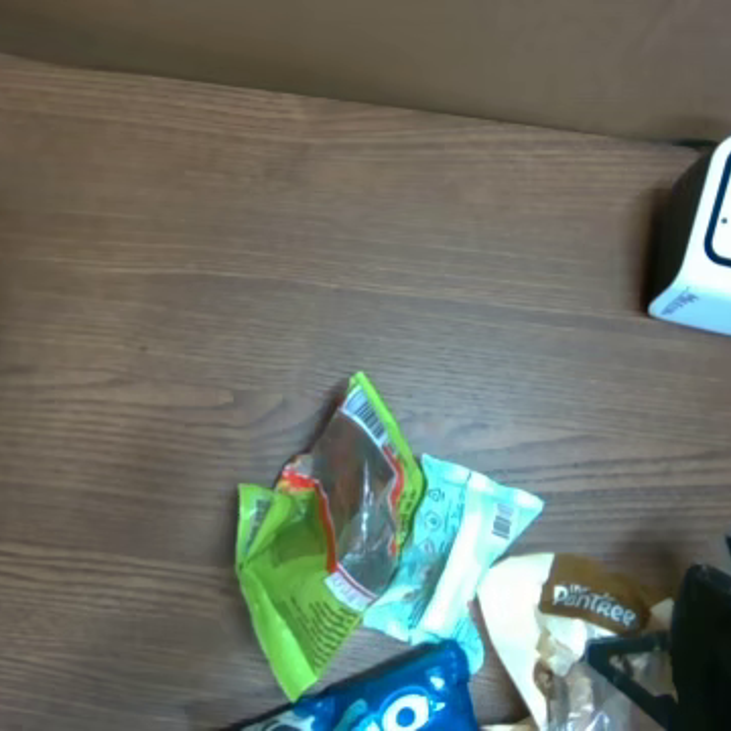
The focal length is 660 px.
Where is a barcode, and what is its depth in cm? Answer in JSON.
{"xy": [358, 407], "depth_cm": 43.2}
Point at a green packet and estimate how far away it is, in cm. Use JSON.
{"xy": [325, 524], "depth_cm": 41.4}
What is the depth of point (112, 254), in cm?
50.6
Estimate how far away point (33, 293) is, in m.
0.494
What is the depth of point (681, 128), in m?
0.540
